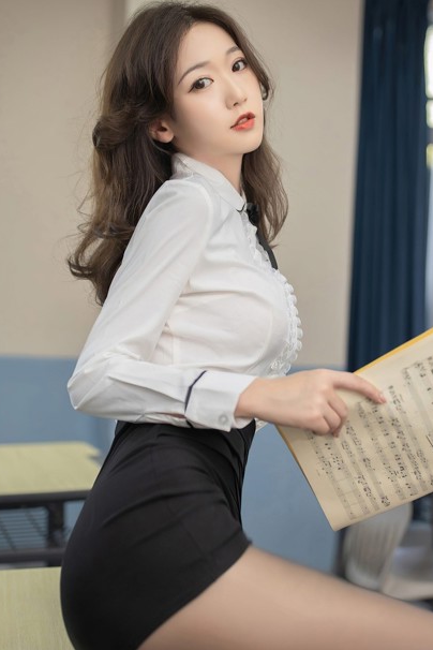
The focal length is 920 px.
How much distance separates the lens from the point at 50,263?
4.13 meters

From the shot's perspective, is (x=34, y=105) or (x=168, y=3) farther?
(x=34, y=105)

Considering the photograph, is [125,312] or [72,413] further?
[72,413]

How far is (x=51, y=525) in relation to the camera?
2.52 m

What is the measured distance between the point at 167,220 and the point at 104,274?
281 mm

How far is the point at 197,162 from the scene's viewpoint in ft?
4.50

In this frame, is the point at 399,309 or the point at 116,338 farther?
the point at 399,309

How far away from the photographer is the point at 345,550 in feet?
9.00

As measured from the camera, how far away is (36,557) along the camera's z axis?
232cm

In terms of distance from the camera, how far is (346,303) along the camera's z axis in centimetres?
425

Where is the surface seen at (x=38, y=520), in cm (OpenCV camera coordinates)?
(-75, 82, 391)

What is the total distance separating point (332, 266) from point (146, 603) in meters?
3.30

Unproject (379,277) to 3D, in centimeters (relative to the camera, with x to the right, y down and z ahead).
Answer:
(81, -24, 454)

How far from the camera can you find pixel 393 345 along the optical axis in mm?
4515

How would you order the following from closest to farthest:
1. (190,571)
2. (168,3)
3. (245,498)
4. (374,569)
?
1. (190,571)
2. (168,3)
3. (374,569)
4. (245,498)

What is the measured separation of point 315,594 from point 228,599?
3.9 inches

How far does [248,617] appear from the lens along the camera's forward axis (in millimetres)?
1015

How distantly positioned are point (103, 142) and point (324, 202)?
2.85 m

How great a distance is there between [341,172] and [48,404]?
1.69 metres

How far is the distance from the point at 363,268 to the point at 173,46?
3.26 m

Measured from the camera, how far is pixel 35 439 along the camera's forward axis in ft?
13.5

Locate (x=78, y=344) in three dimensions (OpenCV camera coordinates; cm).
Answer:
(-62, 9, 417)

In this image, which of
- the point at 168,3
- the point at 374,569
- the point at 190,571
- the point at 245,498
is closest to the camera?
the point at 190,571
